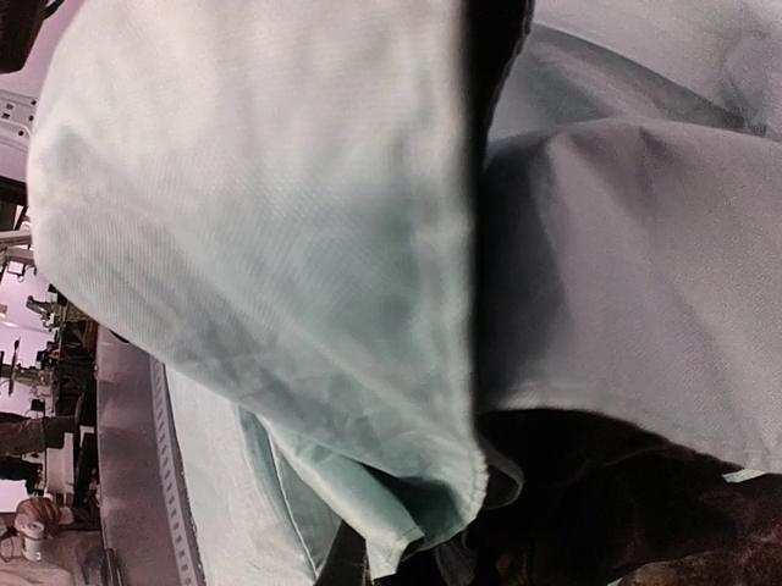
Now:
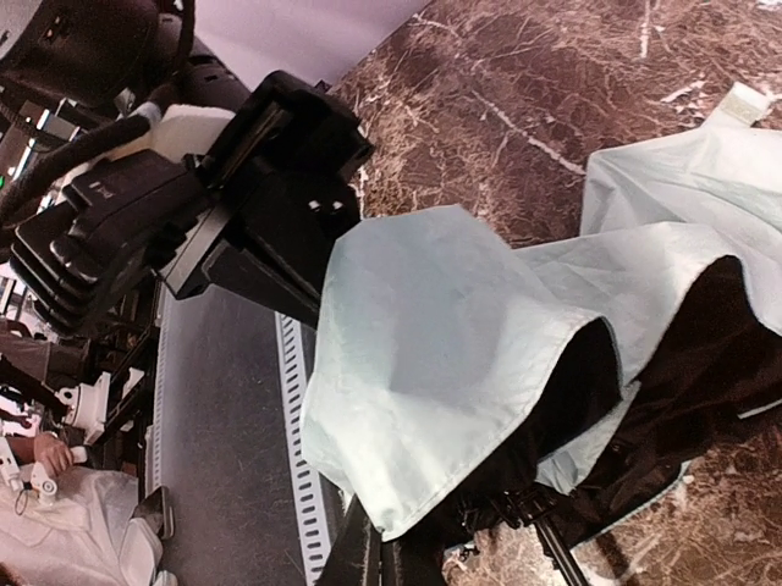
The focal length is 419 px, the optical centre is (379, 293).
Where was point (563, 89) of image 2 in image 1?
out of view
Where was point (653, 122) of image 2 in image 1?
out of view
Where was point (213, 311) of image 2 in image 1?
[119, 356]
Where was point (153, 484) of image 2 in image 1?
[106, 545]
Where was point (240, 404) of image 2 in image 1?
[136, 458]
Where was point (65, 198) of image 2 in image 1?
moved
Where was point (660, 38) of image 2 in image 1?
out of view
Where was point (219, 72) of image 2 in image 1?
out of view
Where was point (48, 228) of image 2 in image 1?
moved
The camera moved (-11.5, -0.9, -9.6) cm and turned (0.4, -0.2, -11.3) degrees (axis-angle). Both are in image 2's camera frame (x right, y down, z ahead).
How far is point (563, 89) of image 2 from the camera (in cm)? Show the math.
Same point in image 1: out of view, so can't triangulate
Estimated depth ~ 30.5 cm
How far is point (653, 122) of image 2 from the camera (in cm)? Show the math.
Same point in image 1: out of view, so can't triangulate
Estimated depth ~ 24.1 cm
